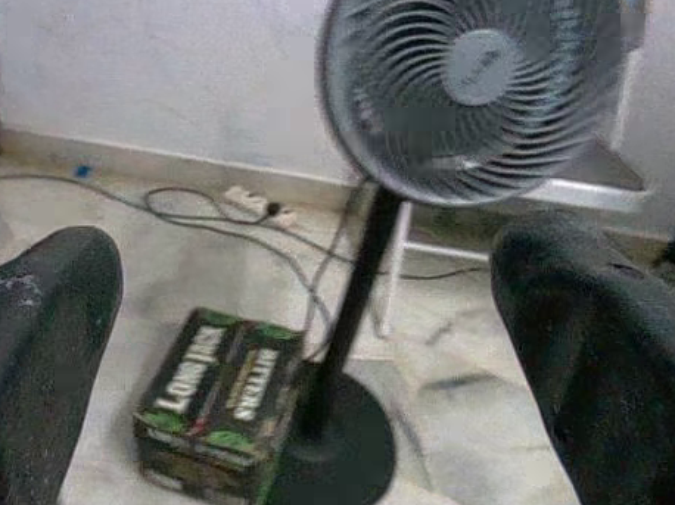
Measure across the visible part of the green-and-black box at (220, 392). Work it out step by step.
Actual size ~ 25.7 cm
Endpoints: (188, 494), (244, 320)
Size in the image = sqrt((244 - 188)**2 + (494 - 320)**2) = 183 px
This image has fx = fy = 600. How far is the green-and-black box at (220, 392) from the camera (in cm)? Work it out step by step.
Depth = focal length * actual size / size in the image = 600 * 25.7 / 183 = 84.3 cm
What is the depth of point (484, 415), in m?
1.046
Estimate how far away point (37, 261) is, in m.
0.079
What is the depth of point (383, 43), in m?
0.497
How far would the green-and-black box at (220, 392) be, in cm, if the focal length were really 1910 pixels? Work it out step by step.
Depth = focal length * actual size / size in the image = 1910 * 25.7 / 183 = 268.2 cm
